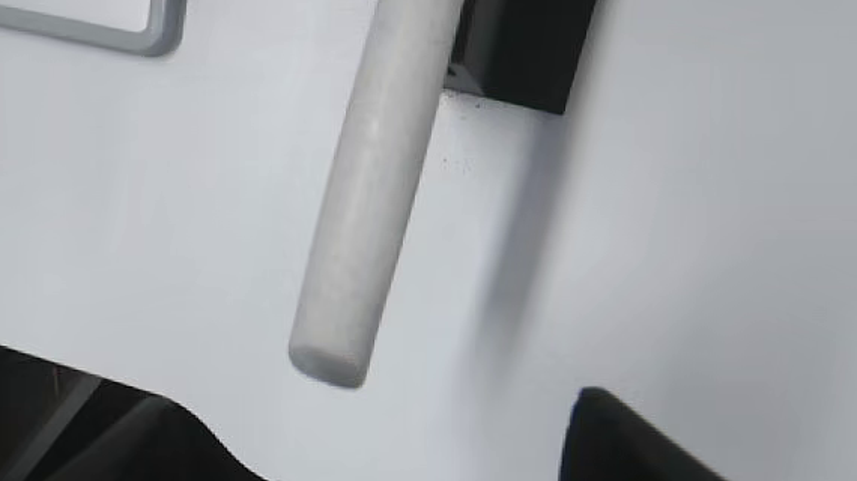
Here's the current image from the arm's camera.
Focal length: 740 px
**Question:** If the end effector should aim straight at the handle, what in-plane move is needed?
(A) right by 4 mm; up by 42 mm (B) right by 4 mm; down by 42 mm
**Answer:** A

**Question:** The handle — how far ahead of the fingertips along the approach axis?
(A) 22 mm (B) 34 mm (C) 55 mm
**Answer:** C

